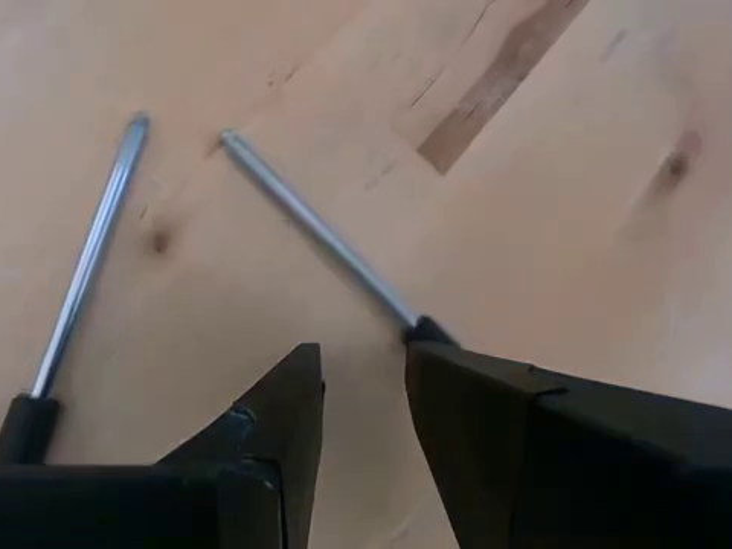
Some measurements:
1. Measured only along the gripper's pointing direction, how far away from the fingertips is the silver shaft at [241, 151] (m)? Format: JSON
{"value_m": 0.017}
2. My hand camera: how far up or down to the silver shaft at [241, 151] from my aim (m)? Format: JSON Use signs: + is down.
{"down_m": -0.044}
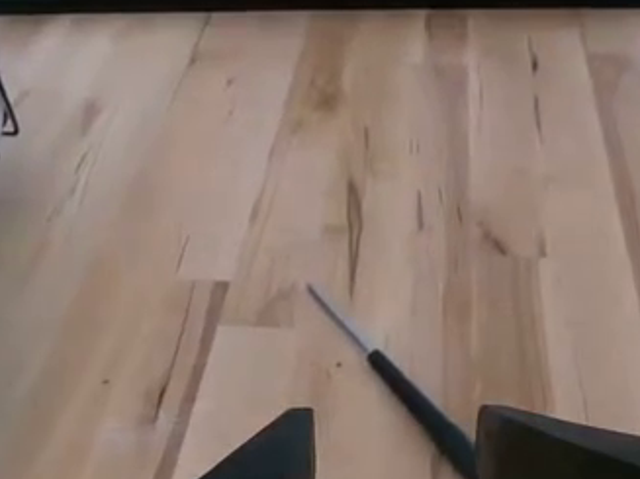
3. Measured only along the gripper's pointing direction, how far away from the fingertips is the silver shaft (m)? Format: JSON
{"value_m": 0.241}
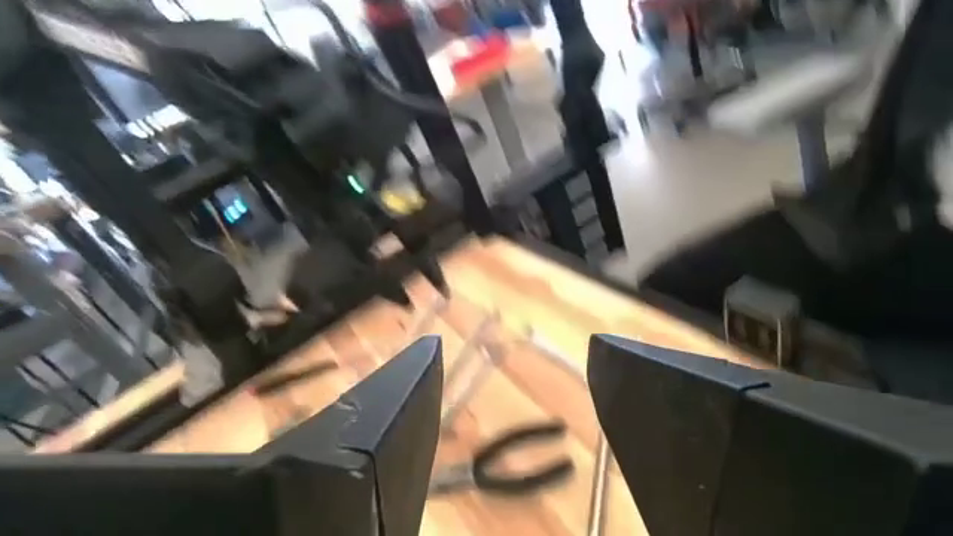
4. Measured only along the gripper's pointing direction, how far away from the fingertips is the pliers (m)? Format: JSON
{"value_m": 0.198}
